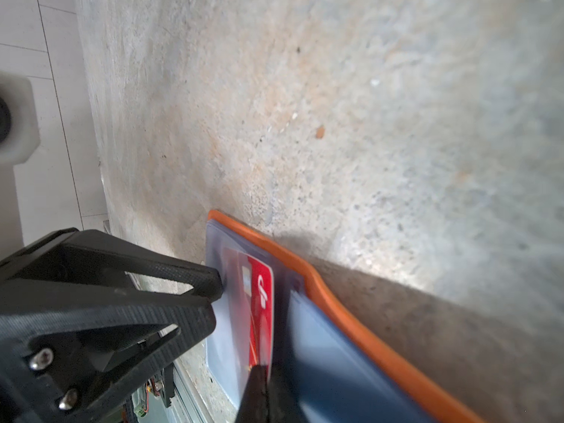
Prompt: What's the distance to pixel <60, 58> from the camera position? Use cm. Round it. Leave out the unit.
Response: 43

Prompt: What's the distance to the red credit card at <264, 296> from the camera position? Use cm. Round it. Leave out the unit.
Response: 10

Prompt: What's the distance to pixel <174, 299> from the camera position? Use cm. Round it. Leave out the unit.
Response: 10

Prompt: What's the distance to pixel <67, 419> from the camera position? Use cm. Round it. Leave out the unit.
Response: 9

